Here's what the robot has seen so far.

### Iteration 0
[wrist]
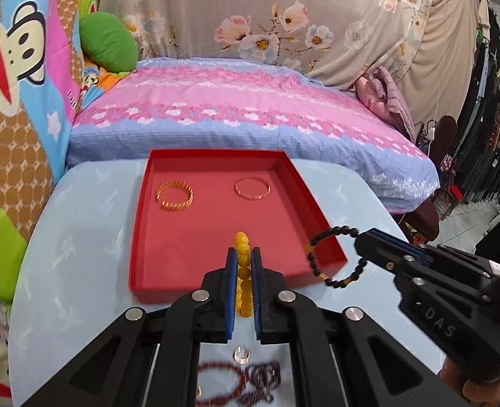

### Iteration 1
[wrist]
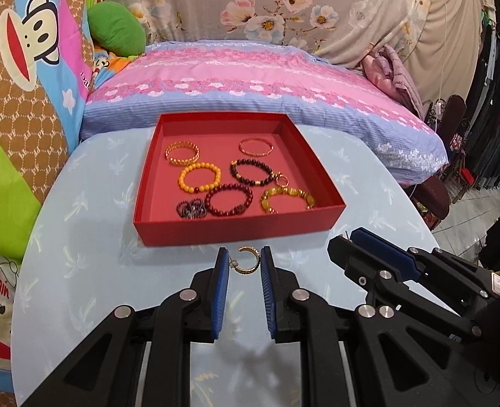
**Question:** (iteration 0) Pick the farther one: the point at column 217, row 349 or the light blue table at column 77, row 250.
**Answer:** light blue table at column 77, row 250

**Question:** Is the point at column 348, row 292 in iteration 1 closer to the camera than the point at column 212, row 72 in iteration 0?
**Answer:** yes

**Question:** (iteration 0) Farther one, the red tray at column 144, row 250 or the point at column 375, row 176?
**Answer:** point at column 375, row 176

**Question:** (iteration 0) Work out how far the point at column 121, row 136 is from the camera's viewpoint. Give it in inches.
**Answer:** 15.1

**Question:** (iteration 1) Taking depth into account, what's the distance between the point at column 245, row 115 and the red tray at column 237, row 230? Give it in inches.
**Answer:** 9.6

